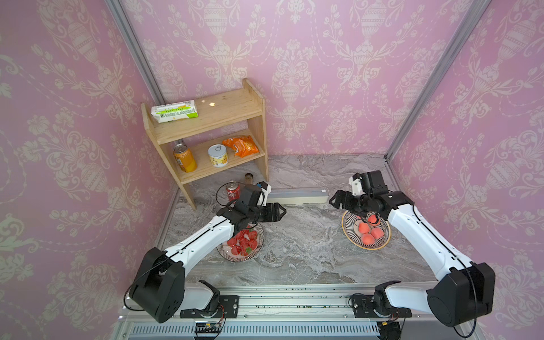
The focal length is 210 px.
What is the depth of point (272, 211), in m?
0.732
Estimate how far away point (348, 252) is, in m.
0.878
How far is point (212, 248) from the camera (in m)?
0.533
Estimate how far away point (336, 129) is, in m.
1.117
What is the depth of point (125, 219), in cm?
77.3
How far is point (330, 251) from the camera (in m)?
0.880
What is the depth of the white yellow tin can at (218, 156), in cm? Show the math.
Edge pixels: (218, 144), (218, 167)
Actual size ~ 9.7 cm
Size in the image = 167 - 144 = 23 px
Depth = focal length * actual size / size in the image = 210 * 9.7 / 23 = 88.6 cm
